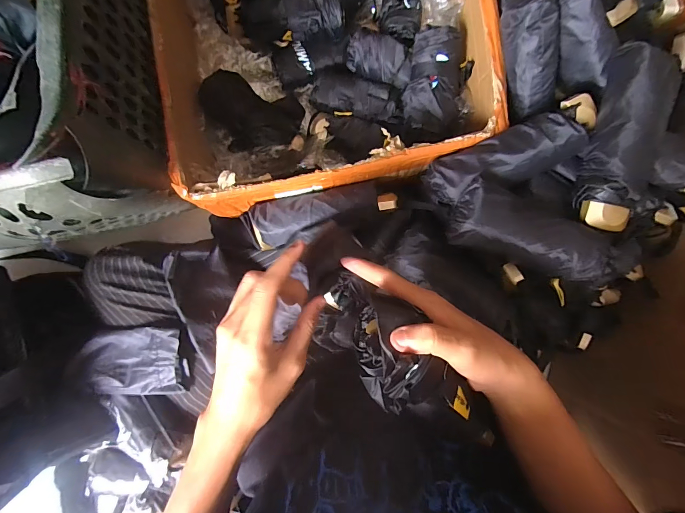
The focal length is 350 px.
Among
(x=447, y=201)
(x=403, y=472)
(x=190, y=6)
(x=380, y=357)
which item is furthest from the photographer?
(x=190, y=6)

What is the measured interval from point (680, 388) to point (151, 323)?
0.594 meters

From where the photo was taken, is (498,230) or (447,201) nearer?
(498,230)

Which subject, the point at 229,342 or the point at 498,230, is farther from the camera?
the point at 498,230

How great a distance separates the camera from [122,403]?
44.3cm

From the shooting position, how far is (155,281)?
1.435 ft

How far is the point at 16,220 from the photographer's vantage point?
0.907 ft

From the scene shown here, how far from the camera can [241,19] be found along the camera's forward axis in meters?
0.487

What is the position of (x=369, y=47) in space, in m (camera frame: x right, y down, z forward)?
(0.038, -0.291, 0.480)

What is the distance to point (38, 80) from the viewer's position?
0.233 metres

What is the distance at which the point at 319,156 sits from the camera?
53.9cm

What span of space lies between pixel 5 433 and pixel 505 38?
0.681 m

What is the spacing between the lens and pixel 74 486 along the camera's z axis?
48.5cm

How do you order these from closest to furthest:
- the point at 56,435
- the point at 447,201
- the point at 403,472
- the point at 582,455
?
the point at 582,455 → the point at 403,472 → the point at 447,201 → the point at 56,435

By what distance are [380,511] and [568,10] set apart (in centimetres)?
49.7

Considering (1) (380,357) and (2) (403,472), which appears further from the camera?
(2) (403,472)

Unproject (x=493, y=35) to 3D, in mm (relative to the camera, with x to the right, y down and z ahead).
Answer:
(168, -246, 385)

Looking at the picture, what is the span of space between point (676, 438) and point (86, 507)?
2.342ft

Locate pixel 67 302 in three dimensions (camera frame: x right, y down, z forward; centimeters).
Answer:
(-37.2, 6.3, 46.9)

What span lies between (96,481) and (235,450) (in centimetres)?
36.6

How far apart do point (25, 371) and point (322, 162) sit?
0.454m

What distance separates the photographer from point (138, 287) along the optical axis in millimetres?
436

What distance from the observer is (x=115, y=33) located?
32.2 centimetres
